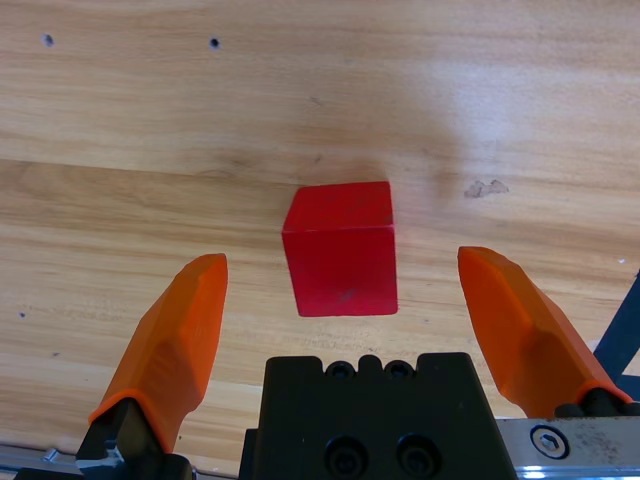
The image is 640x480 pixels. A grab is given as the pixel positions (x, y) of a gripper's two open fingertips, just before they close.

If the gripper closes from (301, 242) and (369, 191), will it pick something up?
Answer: No

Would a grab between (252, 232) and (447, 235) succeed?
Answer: Yes

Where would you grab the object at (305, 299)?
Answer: [[276, 238], [421, 229]]

